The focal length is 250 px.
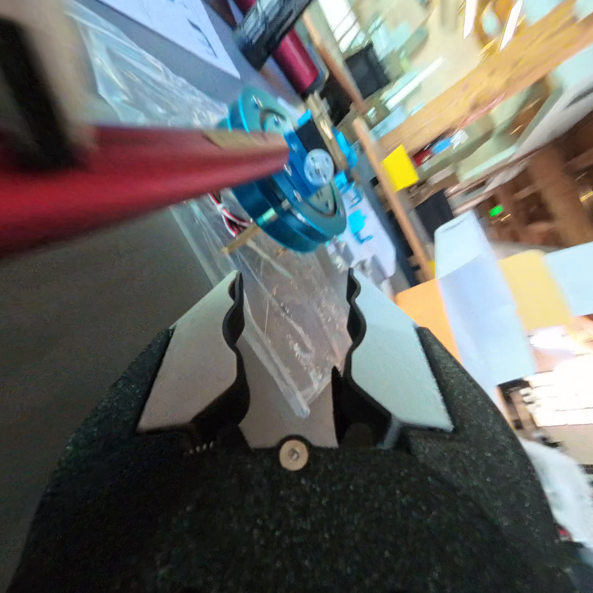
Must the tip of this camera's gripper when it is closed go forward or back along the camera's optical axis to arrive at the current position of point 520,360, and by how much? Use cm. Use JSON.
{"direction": "forward", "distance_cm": 45.2}

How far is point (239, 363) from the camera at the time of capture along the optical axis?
77mm

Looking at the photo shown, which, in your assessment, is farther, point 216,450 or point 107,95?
point 107,95

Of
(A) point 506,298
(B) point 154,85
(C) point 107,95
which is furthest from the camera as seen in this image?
(A) point 506,298

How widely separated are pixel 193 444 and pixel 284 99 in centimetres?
57.0

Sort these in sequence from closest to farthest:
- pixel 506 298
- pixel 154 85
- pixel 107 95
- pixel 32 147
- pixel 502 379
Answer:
pixel 32 147
pixel 107 95
pixel 154 85
pixel 502 379
pixel 506 298

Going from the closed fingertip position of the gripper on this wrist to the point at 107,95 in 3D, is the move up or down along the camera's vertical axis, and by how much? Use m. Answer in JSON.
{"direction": "up", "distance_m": 0.119}

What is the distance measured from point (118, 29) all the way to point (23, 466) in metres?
0.30

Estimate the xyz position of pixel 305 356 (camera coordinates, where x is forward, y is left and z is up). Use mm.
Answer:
(225, -8, -54)

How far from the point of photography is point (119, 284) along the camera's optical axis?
13.2cm

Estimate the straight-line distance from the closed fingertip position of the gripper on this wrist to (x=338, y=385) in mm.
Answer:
146

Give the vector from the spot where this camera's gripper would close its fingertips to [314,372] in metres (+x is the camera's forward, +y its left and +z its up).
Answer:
(0.073, -0.017, -0.084)

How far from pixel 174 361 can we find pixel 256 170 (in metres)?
0.08

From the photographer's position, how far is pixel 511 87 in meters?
1.89

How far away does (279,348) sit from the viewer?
20.3cm

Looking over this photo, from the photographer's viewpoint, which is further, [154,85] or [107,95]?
[154,85]

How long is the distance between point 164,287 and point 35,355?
0.06 metres

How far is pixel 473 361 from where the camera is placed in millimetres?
570

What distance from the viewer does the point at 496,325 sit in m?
0.72

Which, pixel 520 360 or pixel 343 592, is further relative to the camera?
pixel 520 360

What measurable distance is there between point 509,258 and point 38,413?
1425 millimetres

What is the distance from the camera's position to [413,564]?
3.8cm

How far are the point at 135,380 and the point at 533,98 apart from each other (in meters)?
5.01

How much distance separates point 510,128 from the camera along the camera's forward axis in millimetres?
3835

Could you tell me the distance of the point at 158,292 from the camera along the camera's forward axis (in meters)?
0.15

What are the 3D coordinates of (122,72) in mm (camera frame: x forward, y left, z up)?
(184, 129, 165)

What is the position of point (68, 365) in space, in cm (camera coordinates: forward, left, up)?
(10.5, 9.6, -2.9)
